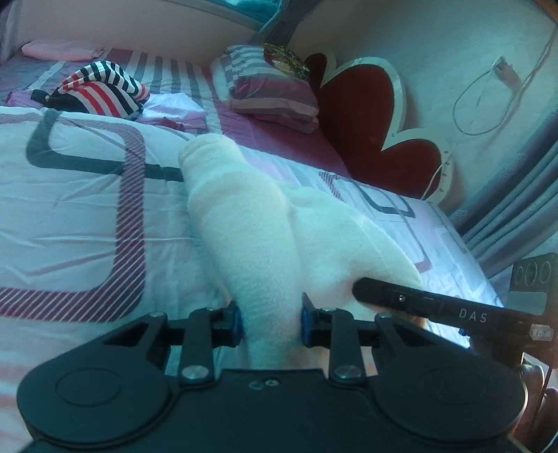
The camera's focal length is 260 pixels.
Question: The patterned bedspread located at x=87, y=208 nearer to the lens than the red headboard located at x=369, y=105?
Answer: Yep.

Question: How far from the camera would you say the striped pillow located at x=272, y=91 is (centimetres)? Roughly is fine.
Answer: Its depth is about 110 centimetres.

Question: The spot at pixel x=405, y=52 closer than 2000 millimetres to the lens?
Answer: Yep.

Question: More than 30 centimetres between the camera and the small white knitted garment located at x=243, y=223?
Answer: Nope.

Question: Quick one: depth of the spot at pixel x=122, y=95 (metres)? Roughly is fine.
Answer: Estimated at 0.54 metres.

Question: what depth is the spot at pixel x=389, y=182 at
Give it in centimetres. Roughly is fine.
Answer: Maybe 112 centimetres.

